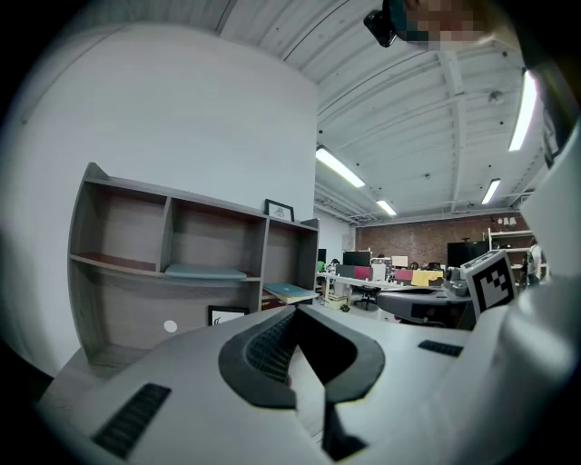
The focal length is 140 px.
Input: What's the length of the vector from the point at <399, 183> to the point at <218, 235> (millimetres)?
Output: ~3557 mm
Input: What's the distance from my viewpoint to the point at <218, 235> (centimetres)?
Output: ~48.1 cm
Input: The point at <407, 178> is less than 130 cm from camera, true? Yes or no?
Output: no
